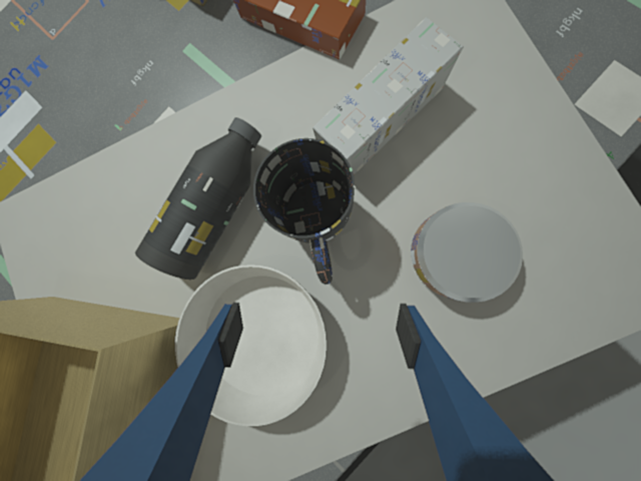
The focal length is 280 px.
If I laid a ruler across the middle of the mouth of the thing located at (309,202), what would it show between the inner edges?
2.8 inches.

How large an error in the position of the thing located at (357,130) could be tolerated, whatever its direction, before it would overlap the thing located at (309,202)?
0.3 inches.

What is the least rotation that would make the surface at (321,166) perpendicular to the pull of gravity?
86°.

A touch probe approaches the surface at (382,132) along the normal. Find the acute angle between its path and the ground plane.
1°.

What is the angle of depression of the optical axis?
81°.

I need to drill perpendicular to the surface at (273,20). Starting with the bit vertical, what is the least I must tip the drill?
90°.

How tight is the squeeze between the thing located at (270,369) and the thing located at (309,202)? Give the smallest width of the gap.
0.6 inches.

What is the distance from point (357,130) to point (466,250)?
5.3 inches.

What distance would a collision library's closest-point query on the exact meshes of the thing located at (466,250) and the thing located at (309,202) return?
2.5 inches.

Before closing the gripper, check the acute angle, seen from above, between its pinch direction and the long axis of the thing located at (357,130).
44°.

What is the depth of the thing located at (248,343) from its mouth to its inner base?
1.3 inches.

